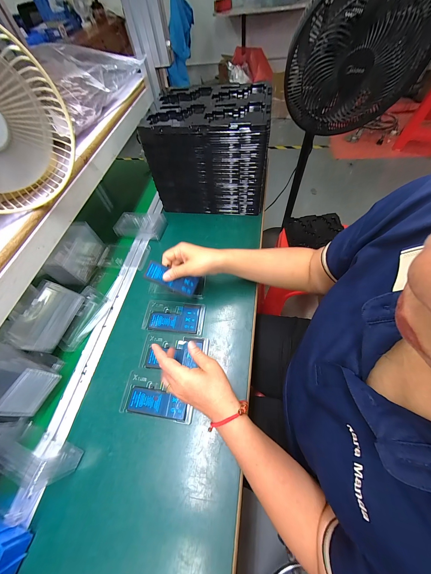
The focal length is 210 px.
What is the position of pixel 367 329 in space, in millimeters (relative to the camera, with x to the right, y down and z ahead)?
(142, 40, 201)

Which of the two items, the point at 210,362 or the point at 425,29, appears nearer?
the point at 210,362

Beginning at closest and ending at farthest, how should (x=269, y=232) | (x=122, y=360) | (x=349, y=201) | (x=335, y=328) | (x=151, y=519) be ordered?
(x=335, y=328) → (x=151, y=519) → (x=122, y=360) → (x=269, y=232) → (x=349, y=201)

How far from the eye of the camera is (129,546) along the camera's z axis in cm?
29.4

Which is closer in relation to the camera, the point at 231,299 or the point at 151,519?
the point at 151,519

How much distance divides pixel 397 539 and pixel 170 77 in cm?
292.2

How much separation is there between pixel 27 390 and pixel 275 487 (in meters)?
0.40

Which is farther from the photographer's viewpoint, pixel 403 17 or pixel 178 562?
pixel 403 17

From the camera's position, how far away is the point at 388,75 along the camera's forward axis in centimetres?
56.3

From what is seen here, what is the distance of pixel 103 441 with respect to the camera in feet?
1.17

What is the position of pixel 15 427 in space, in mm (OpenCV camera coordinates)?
(-327, 230, 348)

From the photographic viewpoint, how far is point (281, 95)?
83.08 inches

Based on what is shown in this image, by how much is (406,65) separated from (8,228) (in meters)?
0.95

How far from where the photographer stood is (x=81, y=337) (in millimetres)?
455

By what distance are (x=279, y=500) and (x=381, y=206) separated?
38.3 centimetres

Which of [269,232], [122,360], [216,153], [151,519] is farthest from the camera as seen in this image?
[269,232]

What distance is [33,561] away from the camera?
0.29m

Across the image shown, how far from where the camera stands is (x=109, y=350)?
1.416ft

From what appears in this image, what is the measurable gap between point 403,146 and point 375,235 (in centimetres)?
232.1

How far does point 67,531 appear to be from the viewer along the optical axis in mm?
308

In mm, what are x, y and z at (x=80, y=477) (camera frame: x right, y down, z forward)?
(-213, 300, 336)

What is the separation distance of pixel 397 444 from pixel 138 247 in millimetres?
585

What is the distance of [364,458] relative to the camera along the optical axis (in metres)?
0.20
